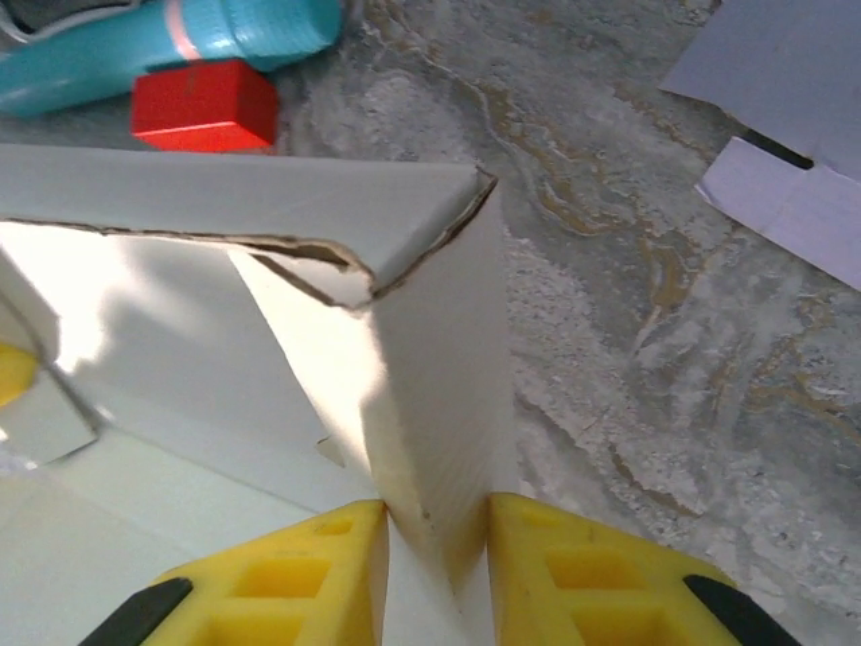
Query: What is the vertical displacement of the red block from the gripper axis in the gripper's own frame? A rough figure will do.
Result: 60 mm up
Query: In camera terms, does the TCP go up or down to point at the teal tube?
Result: up
Query: What's the remaining forward stroke to the teal tube? A rough figure will do.
Result: approx. 218 mm
Query: How much lateral travel brings the tool tip in line with the red block? A rough figure will do.
Result: 104 mm left
Query: how much do we shift the wrist sideways to center the fingers on the teal tube
A rough figure will do.
Result: 166 mm left
Query: How far in front of the end effector tip, along its axis, is the red block? A rough figure will do.
Result: approx. 186 mm
